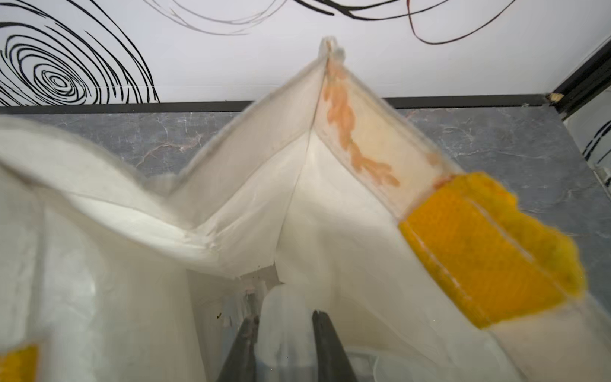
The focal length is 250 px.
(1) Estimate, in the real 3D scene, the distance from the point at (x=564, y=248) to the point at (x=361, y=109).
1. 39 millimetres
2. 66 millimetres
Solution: 2
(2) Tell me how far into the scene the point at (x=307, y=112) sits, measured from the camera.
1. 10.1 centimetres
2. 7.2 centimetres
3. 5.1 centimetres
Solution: 1
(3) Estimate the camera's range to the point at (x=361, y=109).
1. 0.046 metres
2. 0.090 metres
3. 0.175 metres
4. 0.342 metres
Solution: 2
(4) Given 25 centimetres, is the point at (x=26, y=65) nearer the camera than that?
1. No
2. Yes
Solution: 1
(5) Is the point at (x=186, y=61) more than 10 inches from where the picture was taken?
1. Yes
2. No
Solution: 1
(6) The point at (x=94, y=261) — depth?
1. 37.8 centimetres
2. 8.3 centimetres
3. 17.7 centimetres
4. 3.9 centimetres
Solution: 2
